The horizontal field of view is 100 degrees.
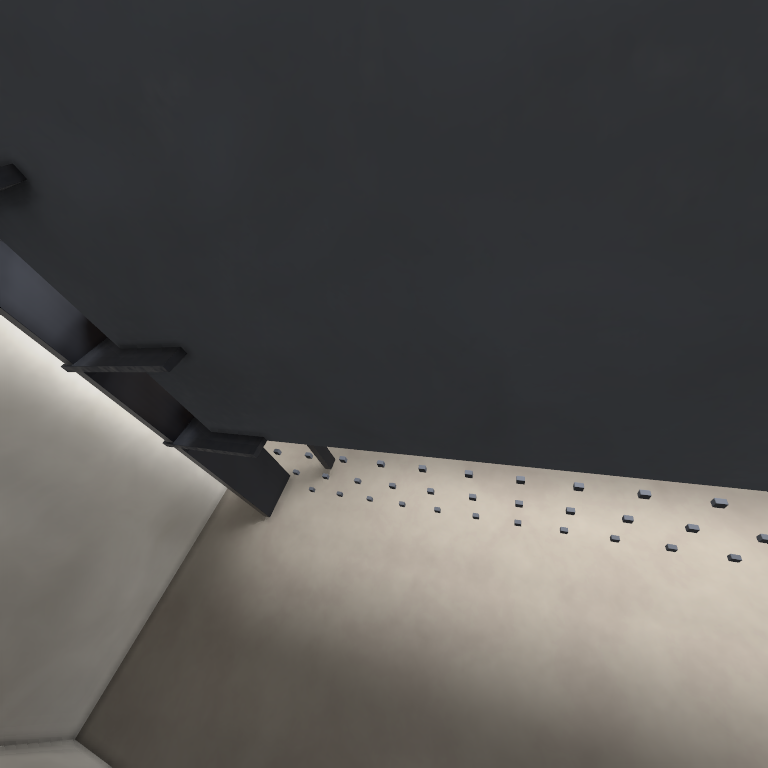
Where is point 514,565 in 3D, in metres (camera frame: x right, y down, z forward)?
(0.631, 0.878, 1.545)

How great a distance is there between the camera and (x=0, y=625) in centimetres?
130.3

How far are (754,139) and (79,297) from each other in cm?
145.7

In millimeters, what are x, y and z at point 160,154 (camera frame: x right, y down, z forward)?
(-396, -406, 566)

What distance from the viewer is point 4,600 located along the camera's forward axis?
4.307 ft

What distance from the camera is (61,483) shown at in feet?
4.84

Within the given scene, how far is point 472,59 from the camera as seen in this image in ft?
1.25

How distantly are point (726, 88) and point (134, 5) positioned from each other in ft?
2.40

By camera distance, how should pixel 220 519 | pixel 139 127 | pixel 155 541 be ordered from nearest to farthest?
pixel 139 127 → pixel 155 541 → pixel 220 519

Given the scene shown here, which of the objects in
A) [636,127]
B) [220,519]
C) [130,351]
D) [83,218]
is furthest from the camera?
[220,519]

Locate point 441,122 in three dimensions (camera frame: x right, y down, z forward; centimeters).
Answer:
(7.7, -35.2, 43.1)

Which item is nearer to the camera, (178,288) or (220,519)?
(178,288)

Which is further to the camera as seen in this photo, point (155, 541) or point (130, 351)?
point (155, 541)

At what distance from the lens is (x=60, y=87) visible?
1.728 ft

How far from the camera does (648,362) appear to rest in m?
0.61

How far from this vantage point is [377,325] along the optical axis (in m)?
0.72

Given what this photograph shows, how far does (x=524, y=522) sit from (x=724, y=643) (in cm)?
76.1

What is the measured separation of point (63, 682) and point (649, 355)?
103.17 inches

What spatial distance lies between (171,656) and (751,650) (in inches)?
100.28

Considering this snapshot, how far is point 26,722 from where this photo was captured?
54.26 inches

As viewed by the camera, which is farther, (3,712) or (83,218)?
(3,712)

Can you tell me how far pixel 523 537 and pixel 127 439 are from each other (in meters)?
2.15

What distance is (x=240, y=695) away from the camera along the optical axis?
4.856ft
